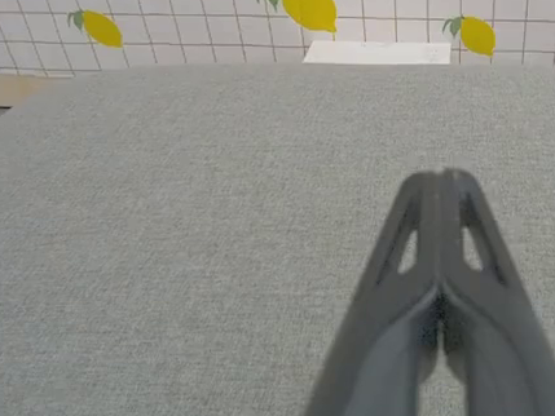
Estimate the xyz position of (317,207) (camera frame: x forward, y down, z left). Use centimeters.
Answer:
(31.9, -0.1, -2.1)

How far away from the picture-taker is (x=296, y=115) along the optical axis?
396 millimetres

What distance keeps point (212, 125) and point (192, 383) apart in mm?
186

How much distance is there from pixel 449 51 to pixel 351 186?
2.153 ft

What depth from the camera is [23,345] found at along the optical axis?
291mm

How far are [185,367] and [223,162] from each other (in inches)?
5.28

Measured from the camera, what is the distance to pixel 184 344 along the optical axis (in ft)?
0.889

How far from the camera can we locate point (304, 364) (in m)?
0.250

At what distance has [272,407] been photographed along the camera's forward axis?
240mm

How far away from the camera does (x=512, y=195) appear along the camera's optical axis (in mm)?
297

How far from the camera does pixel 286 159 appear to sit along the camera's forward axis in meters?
0.355

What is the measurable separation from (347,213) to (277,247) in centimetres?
3.7

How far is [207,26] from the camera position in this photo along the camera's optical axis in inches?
39.65

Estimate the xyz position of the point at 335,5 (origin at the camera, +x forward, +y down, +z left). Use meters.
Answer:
(0.927, -0.304, -0.086)

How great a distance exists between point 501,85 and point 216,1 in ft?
2.173

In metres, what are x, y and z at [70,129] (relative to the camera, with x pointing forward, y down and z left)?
(0.436, -0.051, 0.129)

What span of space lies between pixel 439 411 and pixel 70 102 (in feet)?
1.148

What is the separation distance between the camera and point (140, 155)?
38.9cm
